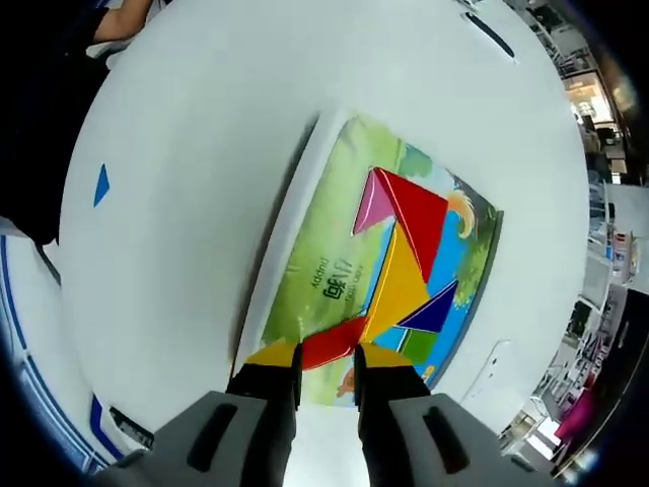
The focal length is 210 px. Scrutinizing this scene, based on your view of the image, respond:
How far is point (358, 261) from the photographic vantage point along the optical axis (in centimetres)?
12.5

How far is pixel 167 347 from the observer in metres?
0.132

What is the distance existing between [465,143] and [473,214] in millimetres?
76

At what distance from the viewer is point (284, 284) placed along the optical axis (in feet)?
0.387

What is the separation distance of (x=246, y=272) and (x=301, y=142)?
96 mm

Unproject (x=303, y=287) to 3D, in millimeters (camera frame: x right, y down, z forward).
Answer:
(-14, 24, 120)

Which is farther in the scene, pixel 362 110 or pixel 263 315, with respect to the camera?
pixel 362 110

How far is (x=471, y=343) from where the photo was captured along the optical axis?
7.39 inches

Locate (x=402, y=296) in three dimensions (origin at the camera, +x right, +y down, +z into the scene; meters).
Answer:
(0.049, 0.034, 0.133)

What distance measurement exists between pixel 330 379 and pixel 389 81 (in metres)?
0.240

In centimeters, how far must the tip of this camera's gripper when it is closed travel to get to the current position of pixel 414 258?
6.5

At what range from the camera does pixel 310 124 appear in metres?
0.132

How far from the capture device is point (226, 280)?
0.444 ft

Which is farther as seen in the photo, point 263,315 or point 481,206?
point 481,206

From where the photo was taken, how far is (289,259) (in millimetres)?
116

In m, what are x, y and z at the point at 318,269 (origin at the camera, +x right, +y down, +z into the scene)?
(-0.005, 0.014, 0.121)

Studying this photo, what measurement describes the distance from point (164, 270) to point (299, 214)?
113 mm

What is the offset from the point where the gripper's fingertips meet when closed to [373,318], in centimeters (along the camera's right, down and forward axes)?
(1.9, -0.8, 0.3)

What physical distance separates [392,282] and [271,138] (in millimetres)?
125

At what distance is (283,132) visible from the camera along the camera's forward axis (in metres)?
0.130

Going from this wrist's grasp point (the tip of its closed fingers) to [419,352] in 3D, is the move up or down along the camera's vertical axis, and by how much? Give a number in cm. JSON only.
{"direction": "down", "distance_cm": 2.9}

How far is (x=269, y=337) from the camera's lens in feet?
0.392

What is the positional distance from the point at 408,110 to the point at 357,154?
7.9 cm

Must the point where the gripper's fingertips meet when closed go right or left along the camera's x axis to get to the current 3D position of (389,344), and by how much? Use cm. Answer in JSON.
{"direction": "right", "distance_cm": 3.3}
